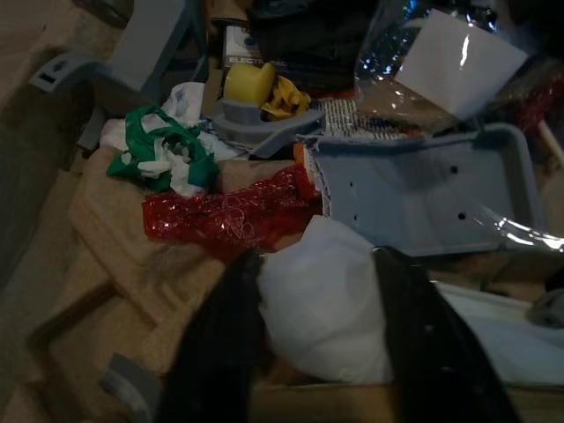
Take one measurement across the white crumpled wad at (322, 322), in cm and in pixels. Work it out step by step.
Real size ≈ 4.6 cm
Opposite edges: (309, 223), (331, 380)
Size in the image = √((331 − 309)² + (380 − 223)²) = 159 px
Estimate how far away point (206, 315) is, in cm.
7.9
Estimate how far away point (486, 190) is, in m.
0.145
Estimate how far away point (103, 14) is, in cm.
19.5
